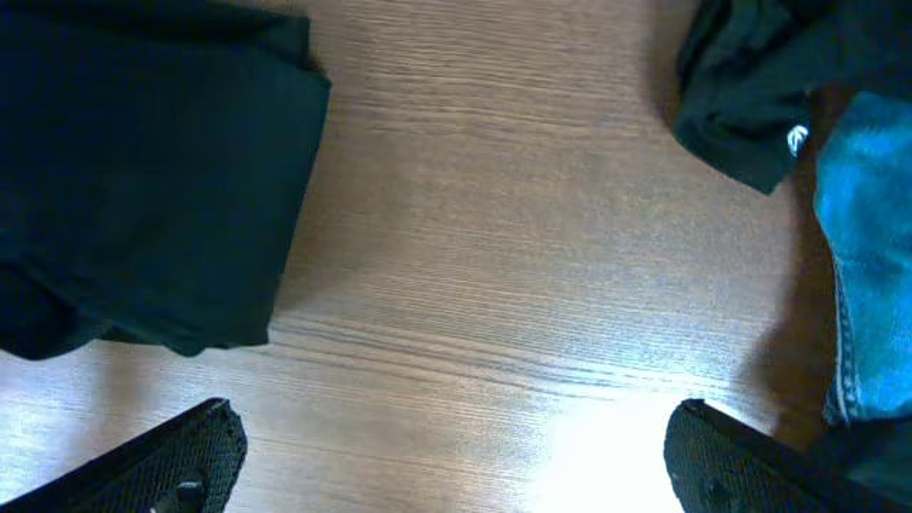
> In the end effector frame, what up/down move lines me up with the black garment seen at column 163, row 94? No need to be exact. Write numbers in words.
up: forty-two millimetres
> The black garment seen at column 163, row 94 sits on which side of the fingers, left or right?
left
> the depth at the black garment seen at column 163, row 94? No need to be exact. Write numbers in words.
three hundred millimetres
